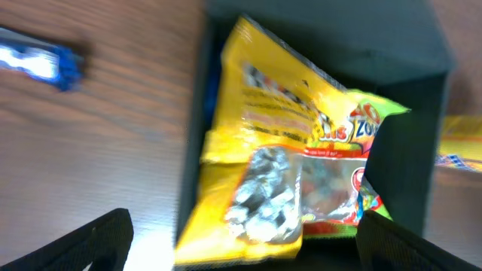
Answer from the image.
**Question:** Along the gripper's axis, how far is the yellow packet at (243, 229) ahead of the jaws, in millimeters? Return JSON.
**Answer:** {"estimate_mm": 46}

